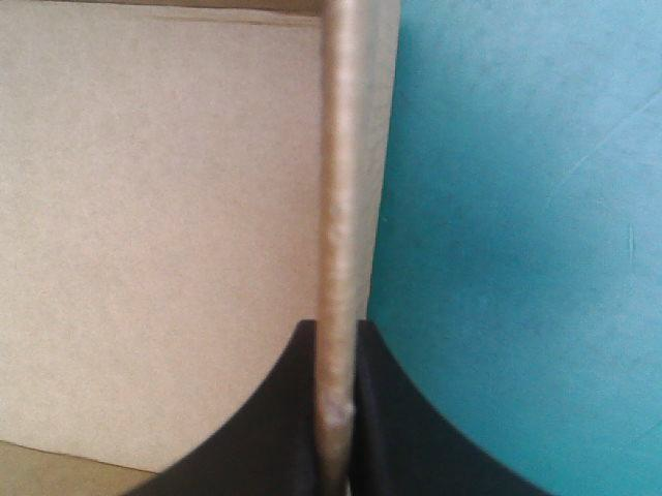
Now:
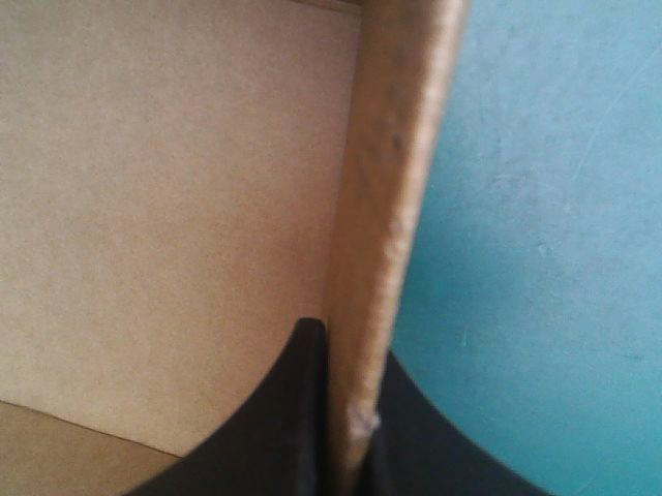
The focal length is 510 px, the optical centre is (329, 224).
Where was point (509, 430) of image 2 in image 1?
hidden
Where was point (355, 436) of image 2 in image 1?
on the gripper
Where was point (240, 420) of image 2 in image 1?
on the gripper
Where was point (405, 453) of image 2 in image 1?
on the gripper
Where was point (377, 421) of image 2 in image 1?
on the gripper
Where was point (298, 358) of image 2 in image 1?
on the gripper
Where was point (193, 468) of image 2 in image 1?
on the gripper
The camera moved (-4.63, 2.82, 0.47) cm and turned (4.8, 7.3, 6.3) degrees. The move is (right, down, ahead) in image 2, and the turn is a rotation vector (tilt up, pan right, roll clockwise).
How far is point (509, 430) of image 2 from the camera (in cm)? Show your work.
Match in image 1: hidden, so can't triangulate
Depth by eye ≈ 18.1 cm
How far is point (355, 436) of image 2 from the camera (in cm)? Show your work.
Match in image 1: it moves with the camera, so can't triangulate
Depth by eye ≈ 8.2 cm
